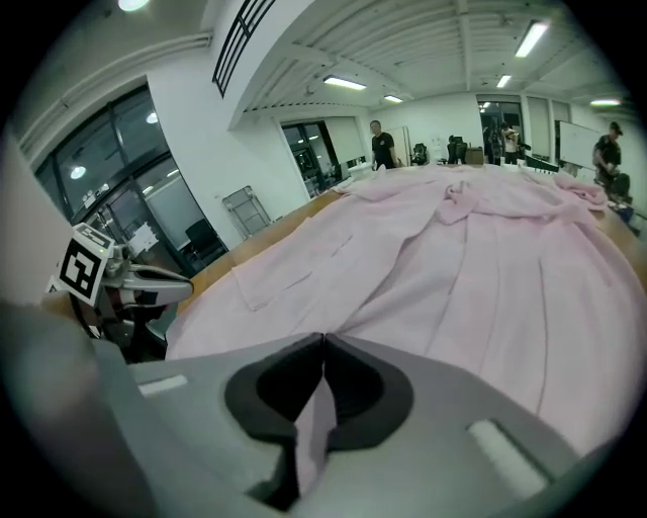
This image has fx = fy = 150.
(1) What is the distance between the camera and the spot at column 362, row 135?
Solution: 4.81 m
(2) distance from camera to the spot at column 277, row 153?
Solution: 3.06 m
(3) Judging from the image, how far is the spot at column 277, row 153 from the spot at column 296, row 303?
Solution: 3.99 m
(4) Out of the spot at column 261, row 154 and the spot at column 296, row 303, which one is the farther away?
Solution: The spot at column 261, row 154
